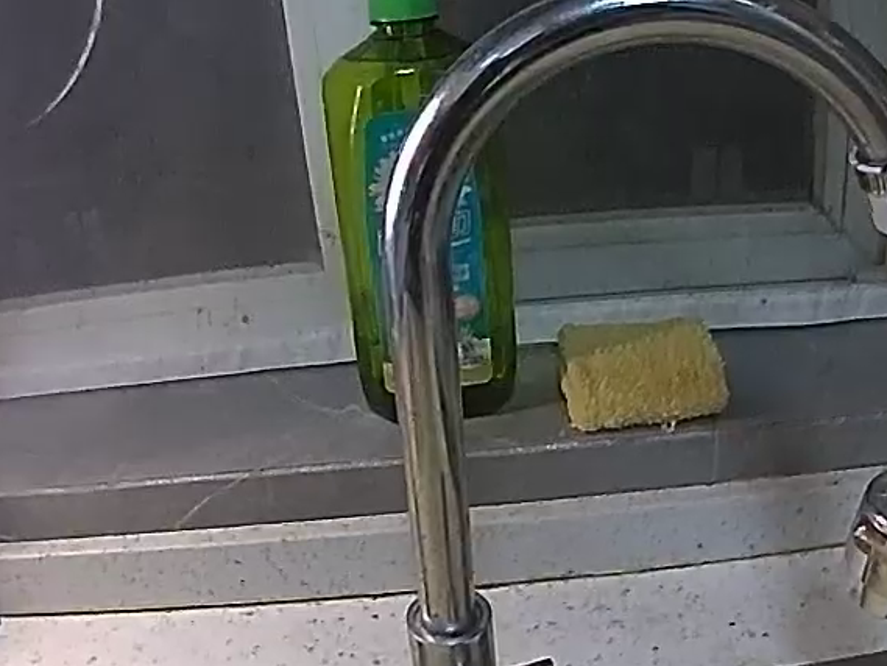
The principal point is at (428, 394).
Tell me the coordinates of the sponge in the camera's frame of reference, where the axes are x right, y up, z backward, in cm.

11.5, 3.4, -53.4

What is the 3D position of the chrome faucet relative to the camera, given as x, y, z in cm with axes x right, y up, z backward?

0.4, -0.3, -34.0

